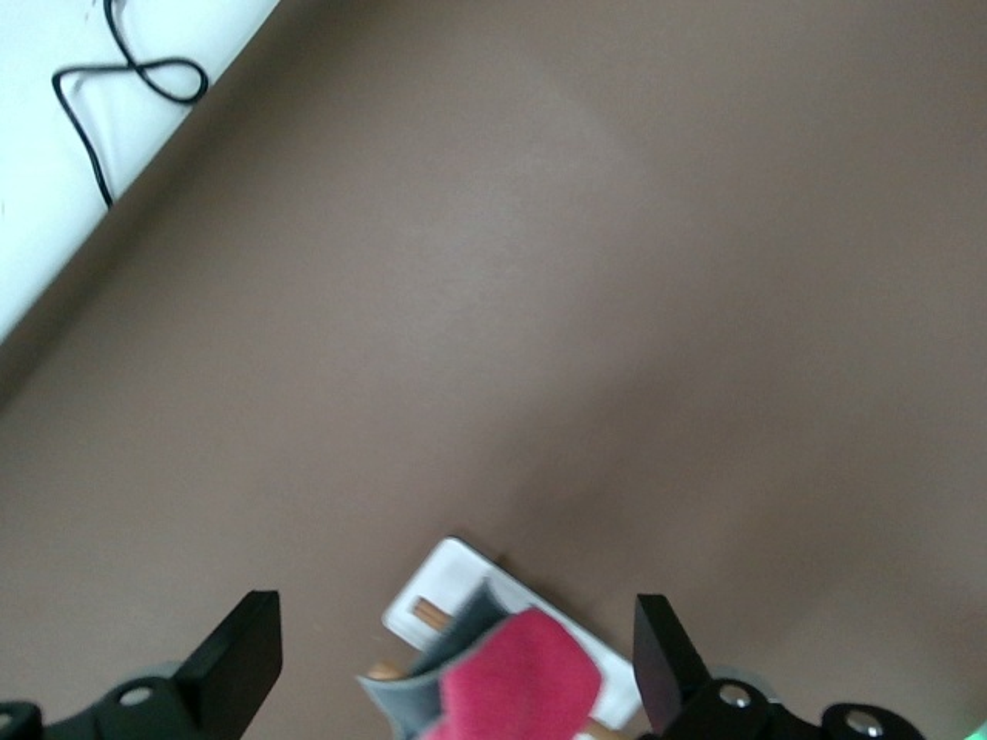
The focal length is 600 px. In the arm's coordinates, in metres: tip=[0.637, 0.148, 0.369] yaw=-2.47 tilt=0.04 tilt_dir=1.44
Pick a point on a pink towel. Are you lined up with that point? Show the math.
Pink towel: pixel (529, 685)
Where the gripper would land: (500, 397)
Gap right in the image ≈ 0.022 m
Gap up in the image ≈ -0.195 m
Image right, in the arm's axes = (cos(yaw), sin(yaw)) = (cos(-2.47), sin(-2.47)) = (-0.783, -0.622)
Image up, in the arm's axes = (-sin(yaw), cos(yaw)) = (0.622, -0.783)
Move = gap right * image right + gap up * image up = 0.022 * (-0.783, -0.622) + (-0.195) * (0.622, -0.783) = (-0.139, 0.139) m
New position = tip + move = (0.637, 0.148) + (-0.139, 0.139) = (0.498, 0.287) m
Distance to move = sqrt((-0.139)^2 + 0.139^2) = 0.197 m
Lined up (within 0.02 m)? 0.197 >= 0.02, so no
